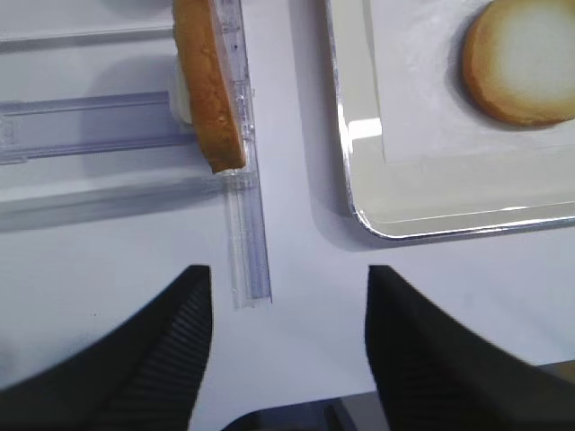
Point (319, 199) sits twelve inches from the camera.
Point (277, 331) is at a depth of eleven inches.
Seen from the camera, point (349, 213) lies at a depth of twelve inches.
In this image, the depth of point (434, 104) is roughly twelve inches.
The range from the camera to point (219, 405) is eleven inches.
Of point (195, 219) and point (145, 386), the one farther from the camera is point (195, 219).
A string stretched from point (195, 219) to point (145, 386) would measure nine inches.
